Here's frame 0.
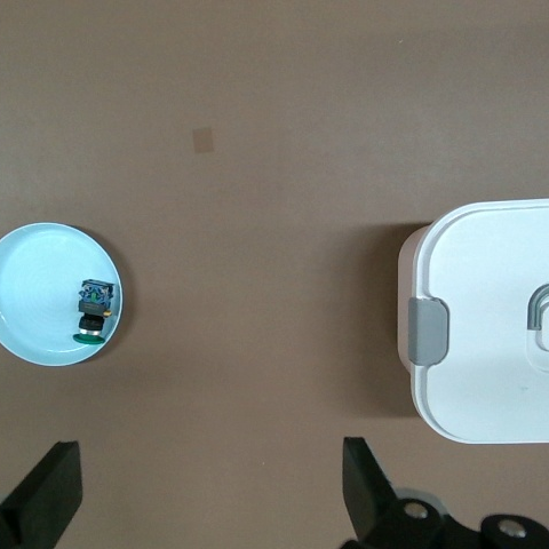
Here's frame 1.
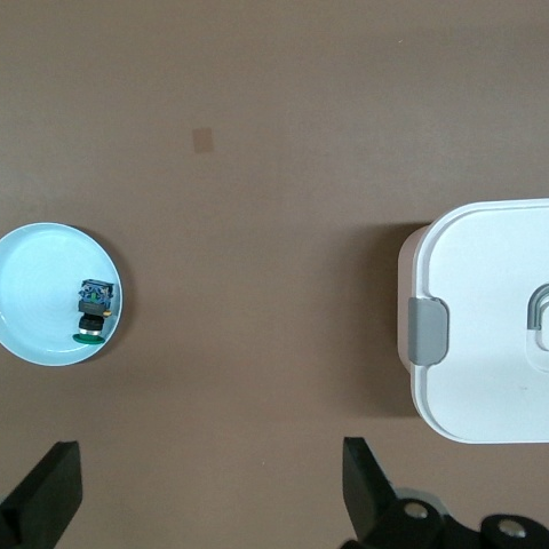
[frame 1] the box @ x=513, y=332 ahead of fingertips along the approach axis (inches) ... 10
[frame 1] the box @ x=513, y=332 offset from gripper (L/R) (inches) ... right: 11
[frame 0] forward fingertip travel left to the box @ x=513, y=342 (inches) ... 10
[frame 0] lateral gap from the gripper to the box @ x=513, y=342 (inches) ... right: 11
